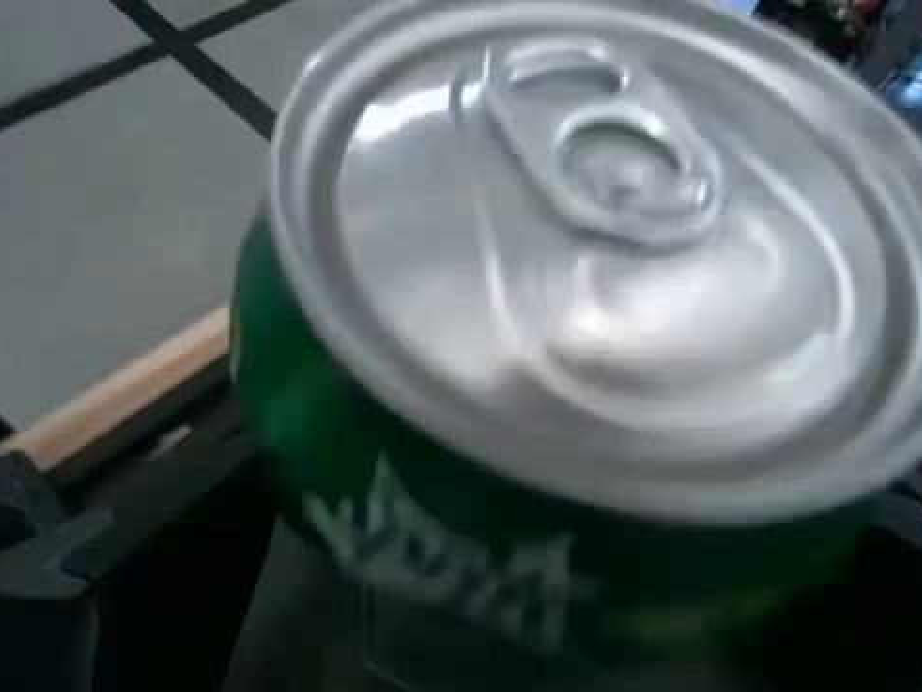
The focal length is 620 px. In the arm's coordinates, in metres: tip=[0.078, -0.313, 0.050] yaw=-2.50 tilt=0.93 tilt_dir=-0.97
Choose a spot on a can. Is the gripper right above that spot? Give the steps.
Can: at (609, 304)
Where the gripper would land: (495, 452)
Gap right in the image ≈ 0.005 m
Gap up in the image ≈ -0.005 m (as if seen from straight overhead; perspective puts the point's pixel above the landing spot)
Image right, in the arm's axes = (cos(yaw), sin(yaw)) = (cos(-2.50), sin(-2.50)) = (-0.801, -0.598)
Image up, in the arm's axes = (-sin(yaw), cos(yaw)) = (0.598, -0.801)
Move = gap right · image right + gap up · image up = 0.005 · (-0.801, -0.598) + (-0.005) · (0.598, -0.801) = (-0.007, 0.001) m
Goal = tip + move = (0.078, -0.313) + (-0.007, 0.001) = (0.071, -0.312) m
Length of the move = √((-0.007)² + 0.001²) = 0.007 m
Lined up (within 0.02 m)? 0.007 < 0.02, so yes
